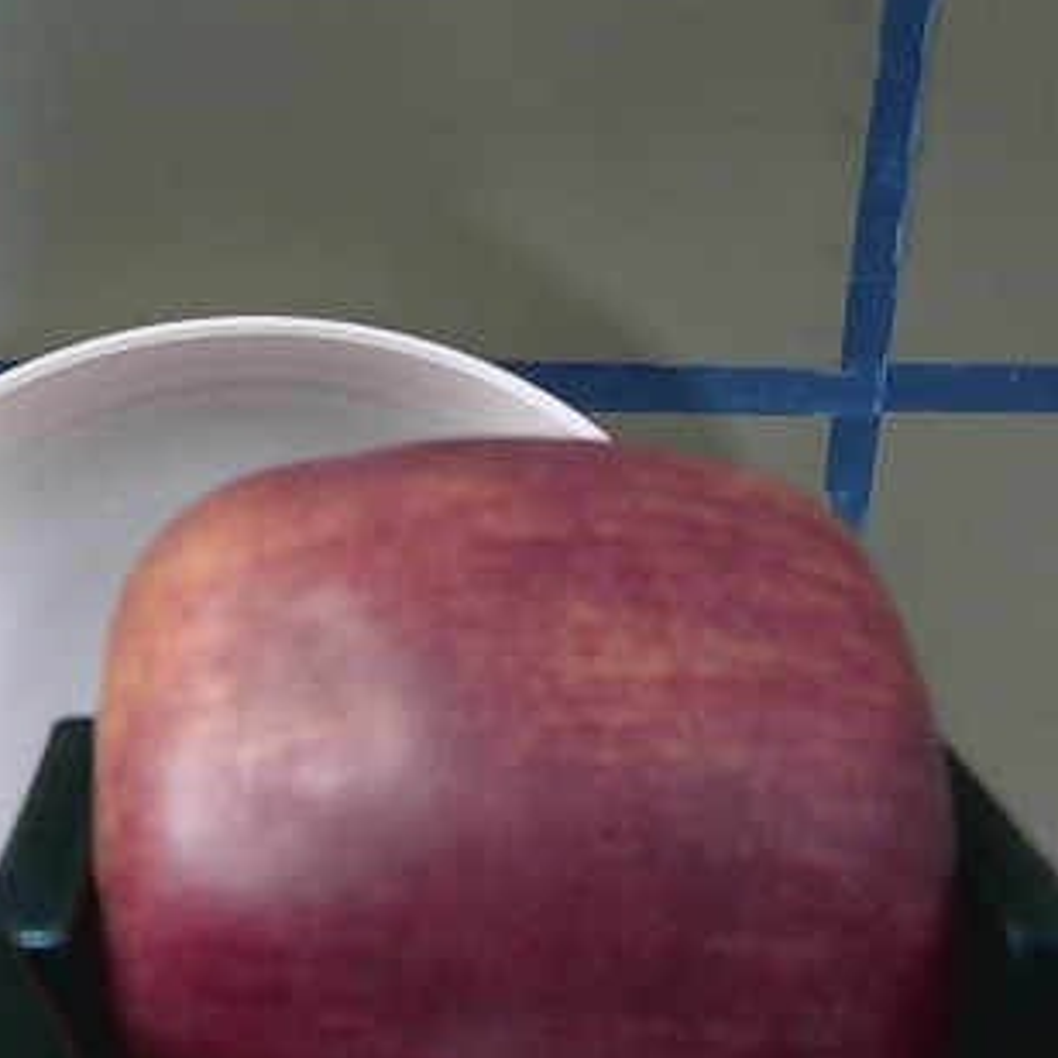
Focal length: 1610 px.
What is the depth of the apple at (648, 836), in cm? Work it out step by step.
Physical span ≈ 6.5 cm
Opposite edges: (97, 836), (949, 836)
Apparent span = 949 − 97 = 852 px
Depth = focal length × physical span ÷ apparent span = 1610 × 6.5 ÷ 852 = 12.3 cm
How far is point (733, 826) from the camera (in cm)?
11.4
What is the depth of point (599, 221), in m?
0.30
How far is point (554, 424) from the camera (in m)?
0.28
